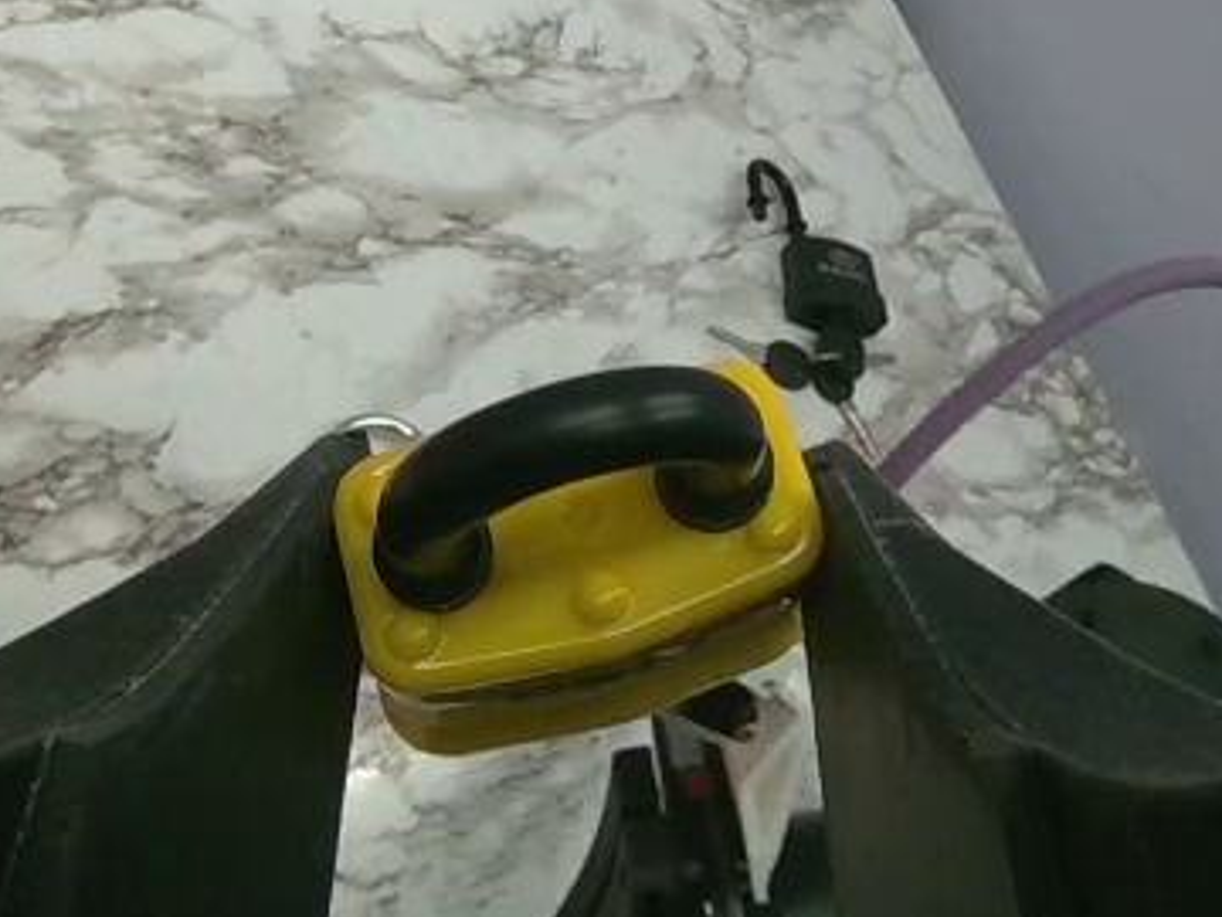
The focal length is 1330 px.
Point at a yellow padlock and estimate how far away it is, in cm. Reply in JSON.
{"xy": [588, 551], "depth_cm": 11.1}
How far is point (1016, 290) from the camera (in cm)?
87.0
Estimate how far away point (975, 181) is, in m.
0.909
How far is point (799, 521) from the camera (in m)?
0.120
